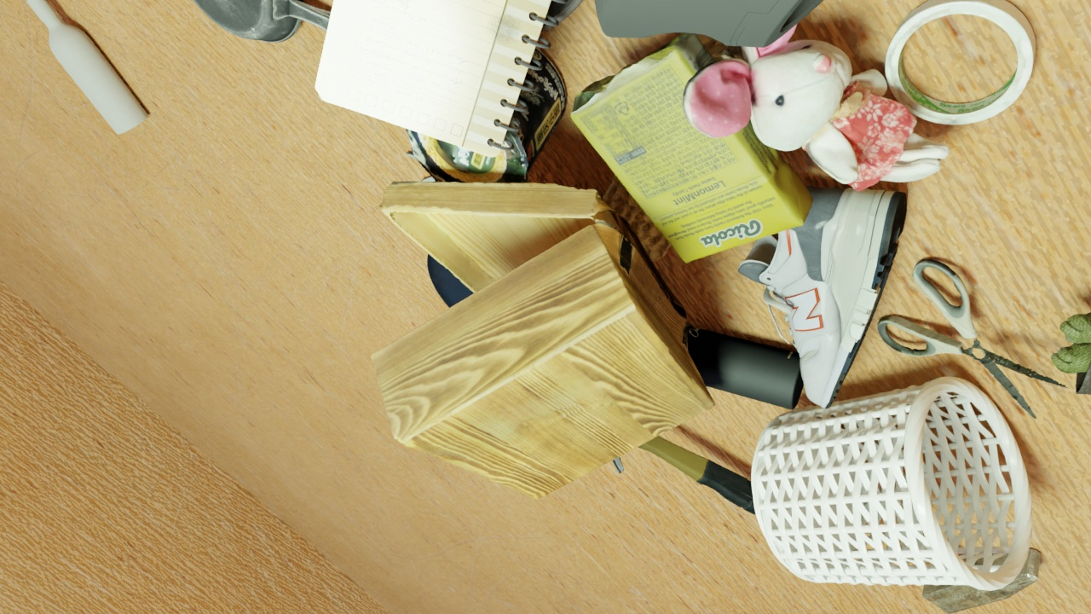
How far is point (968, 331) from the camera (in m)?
0.69
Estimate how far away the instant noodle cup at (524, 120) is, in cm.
74.2
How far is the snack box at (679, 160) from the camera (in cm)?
63.3
